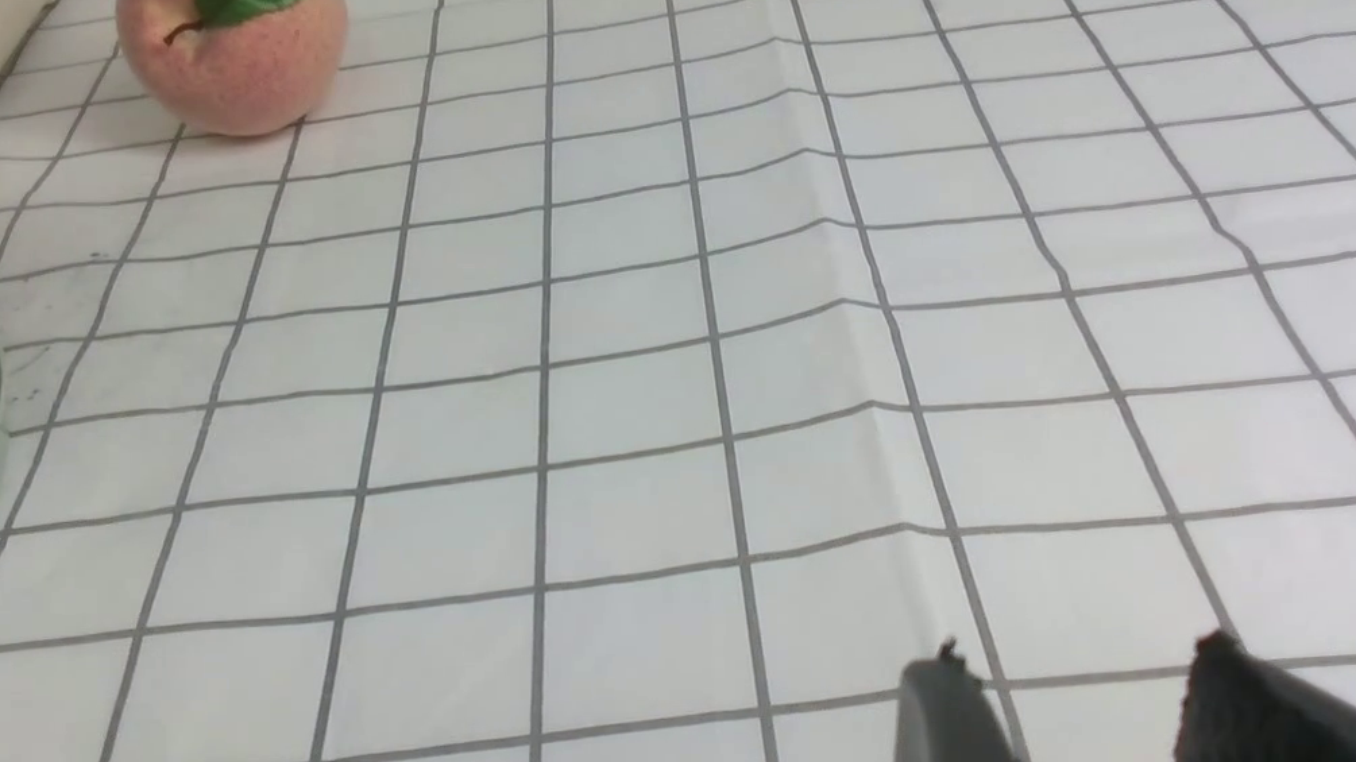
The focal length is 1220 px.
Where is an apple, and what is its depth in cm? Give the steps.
Pixel: (232, 20)
Opposite edges: (119, 40), (344, 40)
Apparent span = 344 - 119 = 225 px
Physical span ≈ 7.6 cm
Distance = focal length × physical span / apparent span = 1220 × 7.6 / 225 = 41.2 cm
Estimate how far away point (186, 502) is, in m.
0.316
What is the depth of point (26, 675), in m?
0.283
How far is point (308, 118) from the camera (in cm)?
45.6
